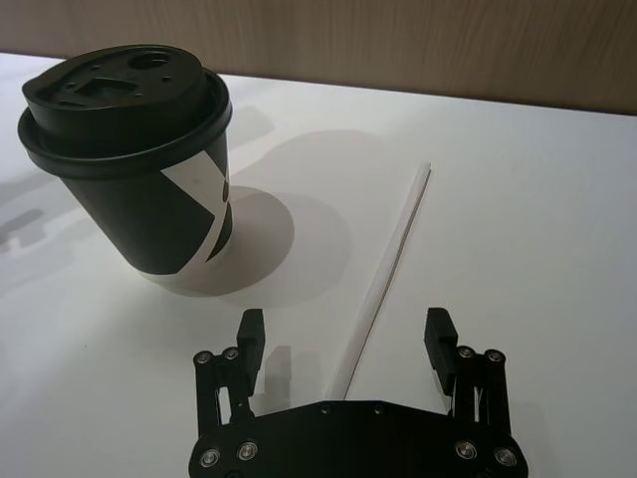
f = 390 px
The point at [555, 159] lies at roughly 0.307 m from the camera.
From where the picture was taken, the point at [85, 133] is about 0.144 m away.
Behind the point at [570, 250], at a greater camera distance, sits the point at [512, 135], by 0.089 m.
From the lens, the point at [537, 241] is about 0.245 m away.
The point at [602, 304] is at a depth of 0.214 m.
